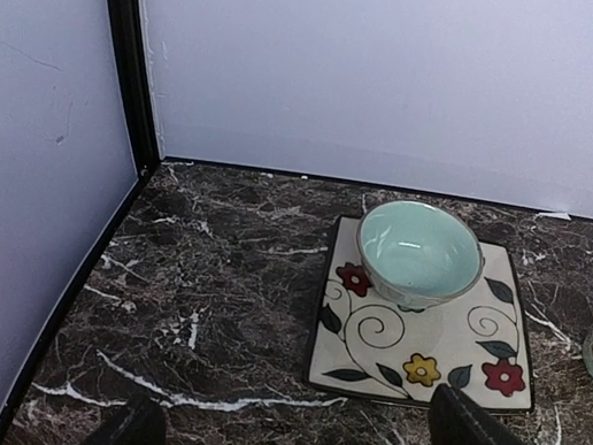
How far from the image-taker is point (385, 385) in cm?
29.9

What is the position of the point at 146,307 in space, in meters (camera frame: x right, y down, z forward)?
(-0.144, 0.083, 0.356)

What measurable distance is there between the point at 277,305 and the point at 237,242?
0.305 ft

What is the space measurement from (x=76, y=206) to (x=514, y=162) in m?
0.57

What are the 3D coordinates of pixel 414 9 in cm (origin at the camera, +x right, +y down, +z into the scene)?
(13.3, -23.6, 38.2)

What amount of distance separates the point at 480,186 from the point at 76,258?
1.780 ft

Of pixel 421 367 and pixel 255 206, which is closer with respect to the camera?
pixel 421 367

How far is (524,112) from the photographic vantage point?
435mm

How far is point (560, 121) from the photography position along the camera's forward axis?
43.1 centimetres

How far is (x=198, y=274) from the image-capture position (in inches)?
15.42

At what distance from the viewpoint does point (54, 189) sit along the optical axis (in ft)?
1.21

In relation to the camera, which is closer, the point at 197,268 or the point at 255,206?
the point at 197,268

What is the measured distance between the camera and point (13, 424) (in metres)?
0.25

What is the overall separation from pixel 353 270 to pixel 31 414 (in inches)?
13.14

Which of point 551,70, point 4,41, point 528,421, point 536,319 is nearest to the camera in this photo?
point 4,41

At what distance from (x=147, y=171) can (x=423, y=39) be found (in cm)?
41.8

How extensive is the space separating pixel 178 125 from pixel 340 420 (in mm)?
433

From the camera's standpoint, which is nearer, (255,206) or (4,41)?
(4,41)

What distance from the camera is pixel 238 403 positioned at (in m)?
0.30

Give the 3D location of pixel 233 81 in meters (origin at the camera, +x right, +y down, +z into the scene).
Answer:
(-0.080, -0.179, 0.475)

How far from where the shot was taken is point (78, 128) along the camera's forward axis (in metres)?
0.40

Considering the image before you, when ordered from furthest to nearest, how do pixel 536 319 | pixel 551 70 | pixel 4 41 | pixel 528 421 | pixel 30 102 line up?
pixel 551 70 > pixel 536 319 > pixel 30 102 > pixel 528 421 > pixel 4 41

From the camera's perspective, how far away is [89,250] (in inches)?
17.44
